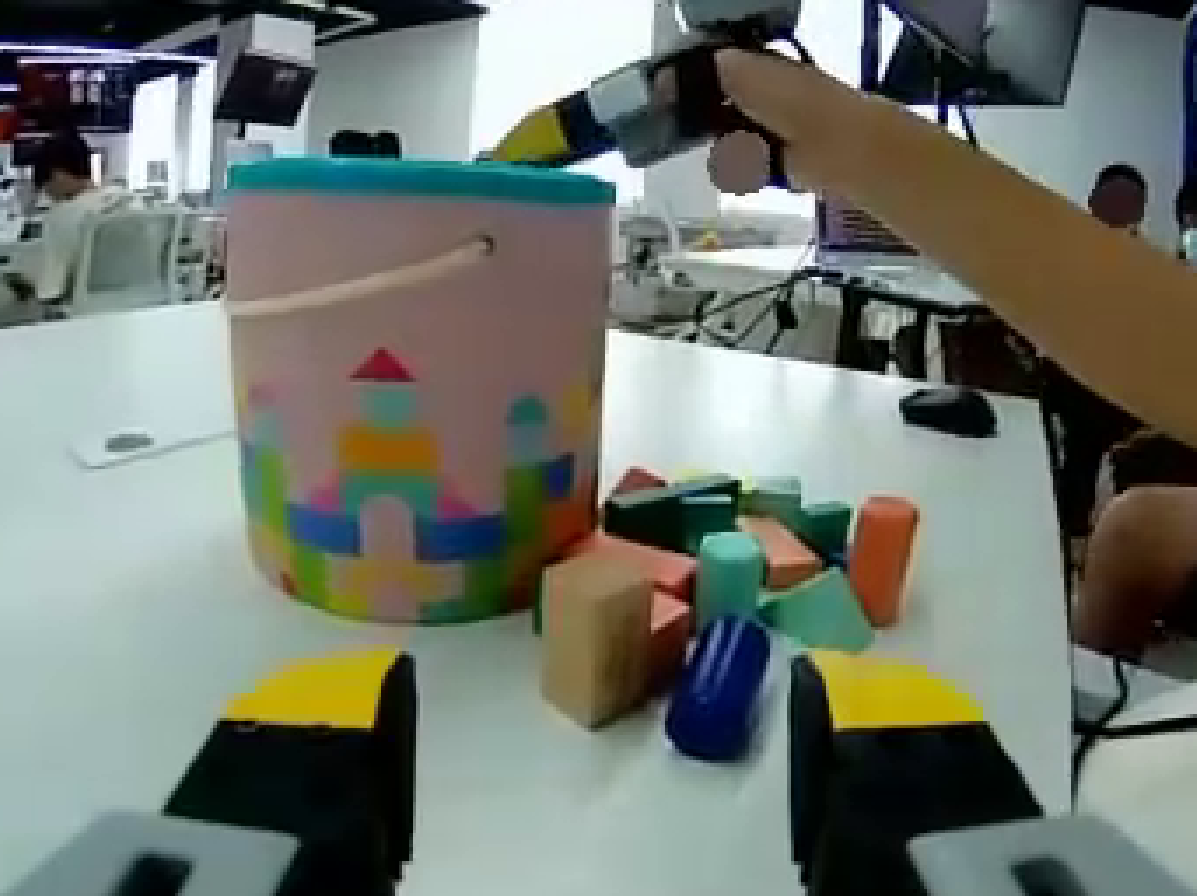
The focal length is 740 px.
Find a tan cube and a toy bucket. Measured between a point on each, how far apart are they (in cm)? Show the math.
Tan cube: at (593, 593), depth ≈ 24.3 cm
Toy bucket: at (414, 302), depth ≈ 28.3 cm
Difference in the image plane ≈ 12.3 cm
Depth difference = 28.3 - 24.3 = 4.0 cm
Total distance = √(difference in the image plane² + depth difference²) = √(12.3² + 4.0²) = 12.9 cm
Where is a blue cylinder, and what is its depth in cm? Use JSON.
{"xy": [719, 694], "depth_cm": 23.5}
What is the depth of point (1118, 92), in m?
3.473
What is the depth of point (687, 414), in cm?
66.4
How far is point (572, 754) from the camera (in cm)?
23.7
